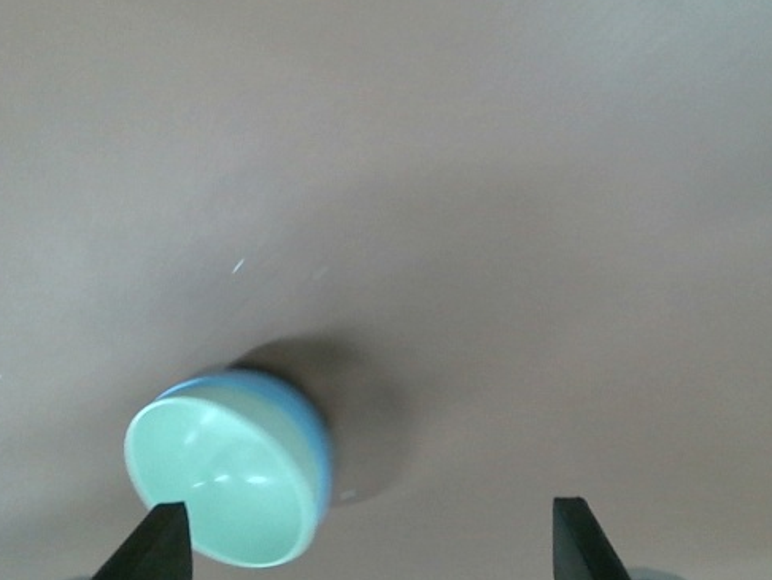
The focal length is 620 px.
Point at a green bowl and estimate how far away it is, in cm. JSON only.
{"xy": [216, 487], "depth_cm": 43.6}
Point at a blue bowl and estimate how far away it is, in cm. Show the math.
Position in the image: (323, 450)
Edges: (162, 393), (315, 531)
Size in the image = √((315 − 162)² + (531 − 393)²) = 206 px
Actual size ≈ 13.0 cm
Distance from the camera = focal length × actual size ÷ size in the image = 620 × 13.0 ÷ 206 = 39.1 cm
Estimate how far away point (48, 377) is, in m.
0.478
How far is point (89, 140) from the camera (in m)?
0.412
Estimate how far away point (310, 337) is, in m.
0.426
